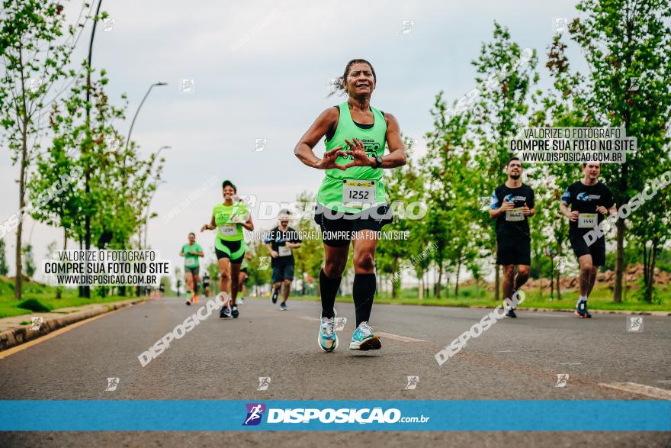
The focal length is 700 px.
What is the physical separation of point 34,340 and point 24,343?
374mm

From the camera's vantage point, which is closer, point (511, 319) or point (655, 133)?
point (511, 319)

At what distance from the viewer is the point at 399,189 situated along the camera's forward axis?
108 ft

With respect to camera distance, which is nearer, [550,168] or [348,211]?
[348,211]

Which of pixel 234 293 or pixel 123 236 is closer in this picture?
pixel 234 293

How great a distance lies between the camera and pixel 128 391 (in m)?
4.16

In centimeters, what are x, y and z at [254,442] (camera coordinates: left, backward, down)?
(34, -288, 90)

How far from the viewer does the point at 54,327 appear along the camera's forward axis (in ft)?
33.9

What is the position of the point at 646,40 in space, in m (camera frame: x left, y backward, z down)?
(-7.15, -16.03, -4.23)

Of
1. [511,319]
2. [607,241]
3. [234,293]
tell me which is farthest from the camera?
[607,241]

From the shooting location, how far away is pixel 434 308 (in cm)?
1847

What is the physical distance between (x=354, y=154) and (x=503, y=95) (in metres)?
17.9

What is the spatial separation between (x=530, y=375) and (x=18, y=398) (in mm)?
3027

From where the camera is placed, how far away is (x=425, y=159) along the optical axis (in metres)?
29.4

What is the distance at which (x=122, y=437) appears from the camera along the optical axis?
119 inches

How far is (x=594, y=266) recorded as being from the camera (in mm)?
11008

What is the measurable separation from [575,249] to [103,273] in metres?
20.5

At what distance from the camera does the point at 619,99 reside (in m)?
16.1

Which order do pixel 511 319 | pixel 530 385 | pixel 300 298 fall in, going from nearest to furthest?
pixel 530 385
pixel 511 319
pixel 300 298

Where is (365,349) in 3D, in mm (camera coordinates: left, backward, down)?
(-241, -5582, 1008)

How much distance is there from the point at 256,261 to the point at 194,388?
73532mm

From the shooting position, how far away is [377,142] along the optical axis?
5828 millimetres

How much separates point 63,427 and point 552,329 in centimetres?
626
